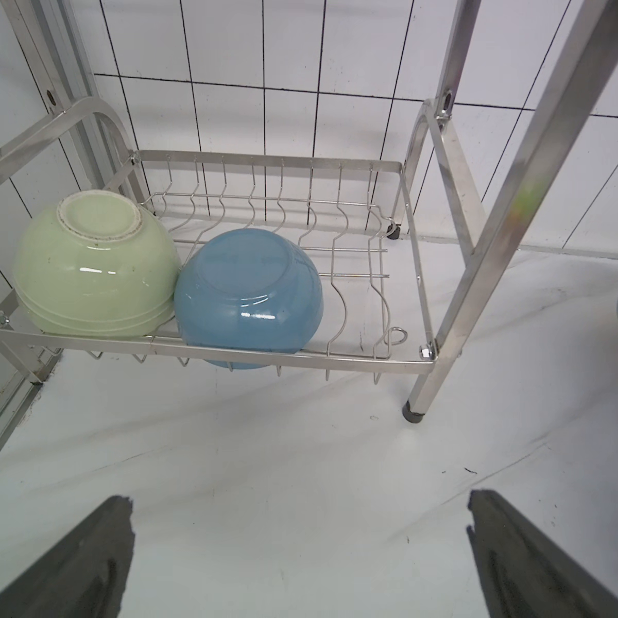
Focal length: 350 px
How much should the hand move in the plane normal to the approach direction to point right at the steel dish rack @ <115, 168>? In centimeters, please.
left by 17.4 and up by 4.7
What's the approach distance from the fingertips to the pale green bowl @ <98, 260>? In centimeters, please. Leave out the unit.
13.3
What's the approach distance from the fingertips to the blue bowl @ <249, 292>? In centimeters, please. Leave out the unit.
13.4
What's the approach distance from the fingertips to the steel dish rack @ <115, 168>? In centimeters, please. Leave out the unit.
32.3
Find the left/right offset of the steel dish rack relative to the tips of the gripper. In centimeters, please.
left by 17.4
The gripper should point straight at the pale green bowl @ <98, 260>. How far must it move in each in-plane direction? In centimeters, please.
left by 10.9 and up by 1.9
